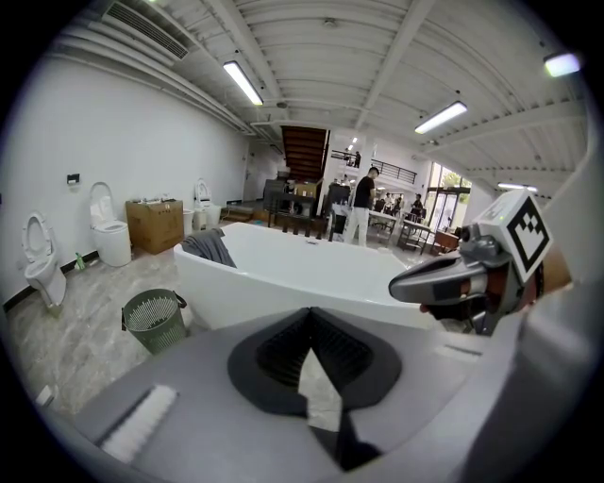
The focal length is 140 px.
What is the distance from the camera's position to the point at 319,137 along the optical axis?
349.6 centimetres

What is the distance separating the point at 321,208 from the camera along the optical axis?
12.514ft

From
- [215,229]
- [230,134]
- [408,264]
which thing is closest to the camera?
[215,229]

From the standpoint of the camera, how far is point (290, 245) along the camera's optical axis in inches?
47.10

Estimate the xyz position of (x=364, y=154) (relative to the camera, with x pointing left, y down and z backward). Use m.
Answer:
(-1.450, -2.097, -3.006)

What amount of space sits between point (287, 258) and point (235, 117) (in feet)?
11.783

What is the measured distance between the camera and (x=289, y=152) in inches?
163.21

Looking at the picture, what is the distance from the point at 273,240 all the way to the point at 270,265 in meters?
0.227

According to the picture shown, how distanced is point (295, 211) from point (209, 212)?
2.032 m

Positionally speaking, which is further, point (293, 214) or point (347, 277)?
point (293, 214)

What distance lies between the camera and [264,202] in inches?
142.20

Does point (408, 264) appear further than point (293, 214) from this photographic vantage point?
No

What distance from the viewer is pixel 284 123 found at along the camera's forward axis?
2.957 m

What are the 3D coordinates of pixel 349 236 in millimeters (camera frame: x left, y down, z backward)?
(-1116, -106, -3463)

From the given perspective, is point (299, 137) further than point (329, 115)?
Yes

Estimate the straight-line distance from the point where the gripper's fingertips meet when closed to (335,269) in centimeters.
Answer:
110.7

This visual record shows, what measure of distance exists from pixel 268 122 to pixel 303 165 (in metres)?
1.914

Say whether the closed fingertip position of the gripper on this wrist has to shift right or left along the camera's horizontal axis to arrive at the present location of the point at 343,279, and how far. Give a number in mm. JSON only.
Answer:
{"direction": "right", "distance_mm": 318}

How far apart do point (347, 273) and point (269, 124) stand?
394.1 centimetres

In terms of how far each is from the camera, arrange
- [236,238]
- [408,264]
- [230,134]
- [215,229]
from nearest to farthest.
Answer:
[215,229], [236,238], [408,264], [230,134]

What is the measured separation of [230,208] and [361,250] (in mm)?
3669

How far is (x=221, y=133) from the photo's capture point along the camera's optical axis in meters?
2.786

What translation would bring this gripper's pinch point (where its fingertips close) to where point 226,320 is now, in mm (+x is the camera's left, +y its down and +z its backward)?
(447, 398, -578)

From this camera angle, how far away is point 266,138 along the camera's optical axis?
403.2cm

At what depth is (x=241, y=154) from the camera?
3.905 meters

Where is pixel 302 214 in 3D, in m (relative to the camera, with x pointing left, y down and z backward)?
(0.062, -0.689, -3.736)

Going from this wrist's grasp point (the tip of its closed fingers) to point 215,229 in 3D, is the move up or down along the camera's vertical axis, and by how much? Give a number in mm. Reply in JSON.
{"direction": "up", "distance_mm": 136}
